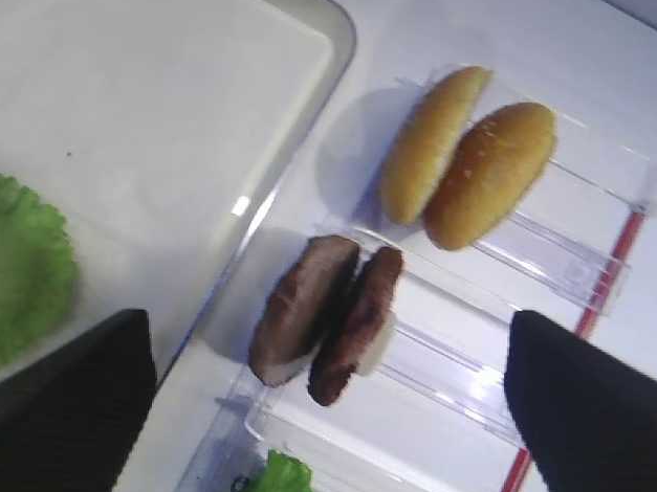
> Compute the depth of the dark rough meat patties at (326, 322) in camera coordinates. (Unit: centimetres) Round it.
28cm.
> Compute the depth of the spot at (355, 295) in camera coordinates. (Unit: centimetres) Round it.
25cm.
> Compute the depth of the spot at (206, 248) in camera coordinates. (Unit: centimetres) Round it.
32cm.
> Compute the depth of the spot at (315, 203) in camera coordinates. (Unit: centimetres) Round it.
33cm.
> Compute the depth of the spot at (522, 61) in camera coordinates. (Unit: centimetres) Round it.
35cm.
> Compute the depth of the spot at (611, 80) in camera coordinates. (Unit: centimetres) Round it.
35cm.
